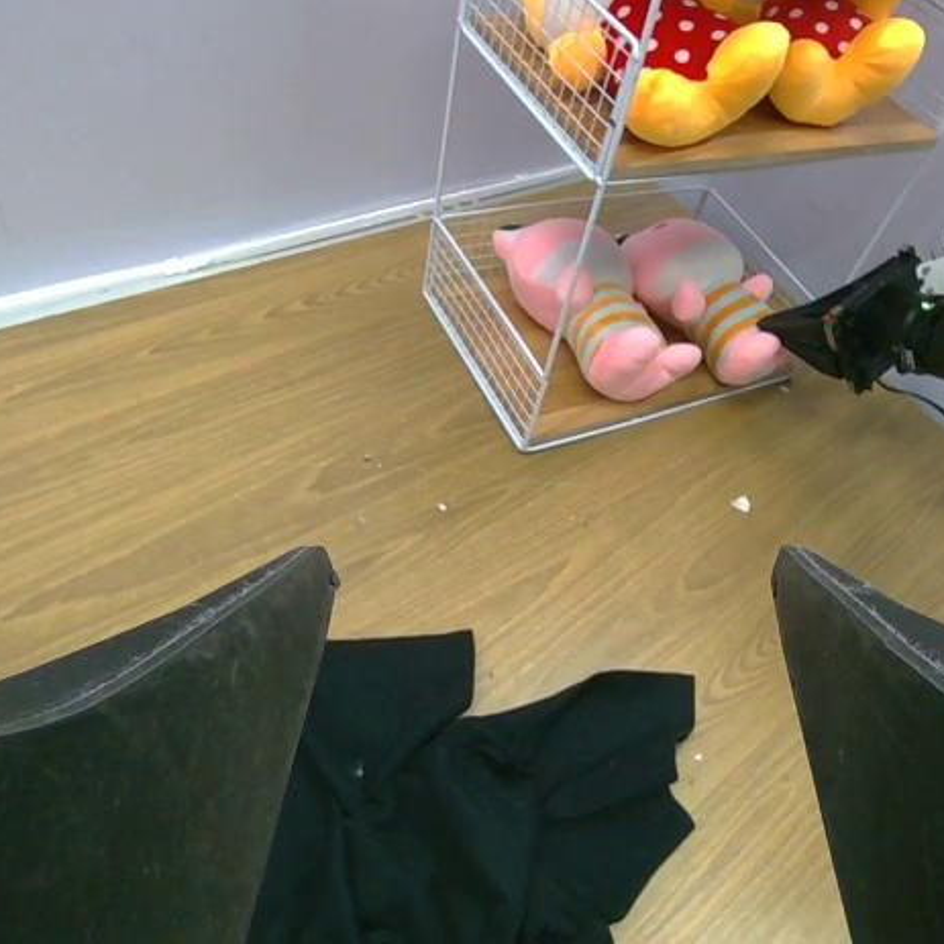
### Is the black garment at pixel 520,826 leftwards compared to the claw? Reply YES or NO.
YES

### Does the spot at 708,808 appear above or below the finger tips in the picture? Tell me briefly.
In the picture, the spot at 708,808 is below the finger tips.

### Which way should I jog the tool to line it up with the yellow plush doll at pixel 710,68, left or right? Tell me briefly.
Right, judging by the image.

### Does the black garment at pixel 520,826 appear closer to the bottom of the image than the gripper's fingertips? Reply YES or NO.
YES.

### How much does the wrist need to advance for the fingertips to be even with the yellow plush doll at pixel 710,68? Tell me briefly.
37.3 cm more.

